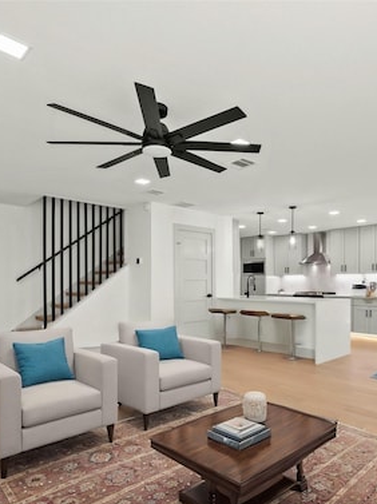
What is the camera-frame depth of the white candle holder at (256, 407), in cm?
234.4
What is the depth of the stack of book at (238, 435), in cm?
212.5
